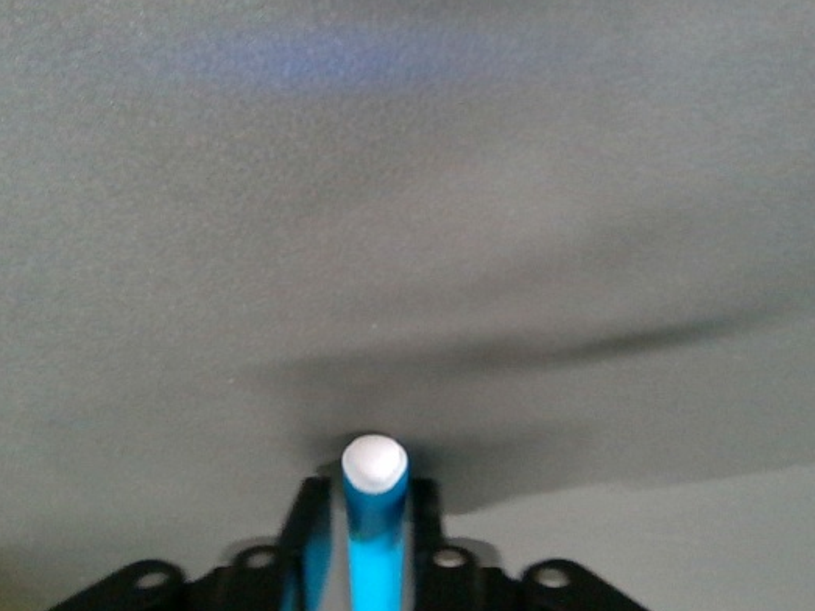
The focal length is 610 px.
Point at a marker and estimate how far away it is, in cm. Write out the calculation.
Position in the image: (373, 463)
Opposite edges: (349, 558), (402, 558)
Apparent span = 402 − 349 = 53 px
True span ≈ 1.3 cm
Distance from the camera = focal length × true span ÷ apparent span = 610 × 1.3 ÷ 53 = 15.0 cm
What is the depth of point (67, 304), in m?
0.119
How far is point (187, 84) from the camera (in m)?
0.090
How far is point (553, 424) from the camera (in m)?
0.136
